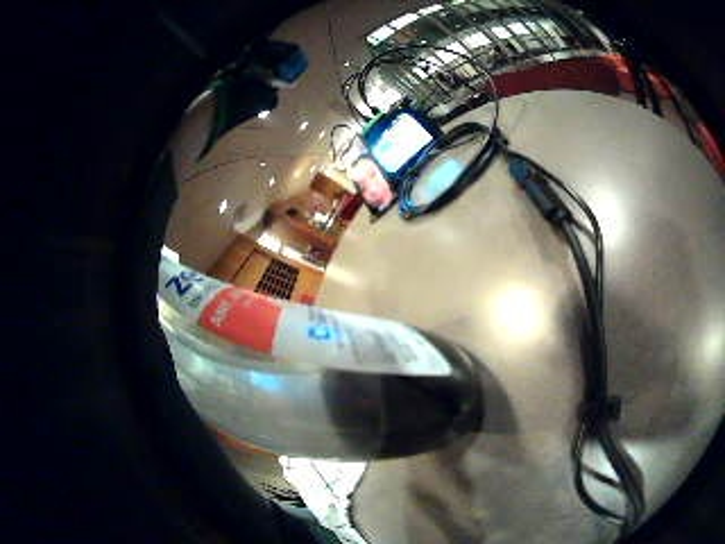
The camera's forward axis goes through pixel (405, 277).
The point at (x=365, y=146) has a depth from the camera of 24.7 centimeters.
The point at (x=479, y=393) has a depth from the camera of 6.4 centimeters.
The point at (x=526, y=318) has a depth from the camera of 6.8 centimeters.
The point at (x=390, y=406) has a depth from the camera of 4.6 centimeters.
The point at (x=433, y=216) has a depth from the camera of 16.7 centimeters.
